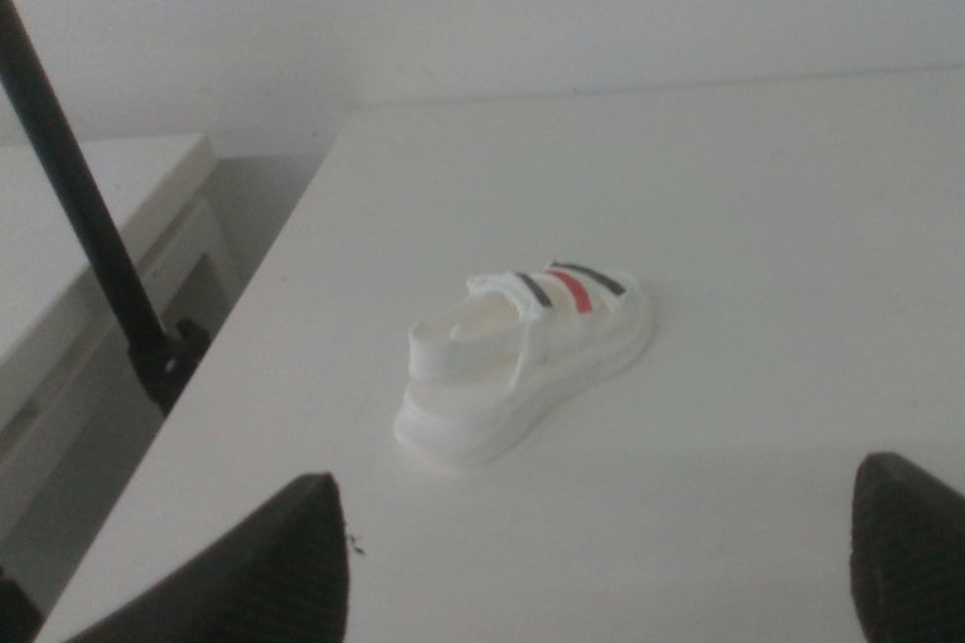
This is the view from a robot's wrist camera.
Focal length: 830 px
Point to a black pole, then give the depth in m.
column 83, row 199, 0.43 m
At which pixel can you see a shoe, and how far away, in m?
column 525, row 363, 0.32 m
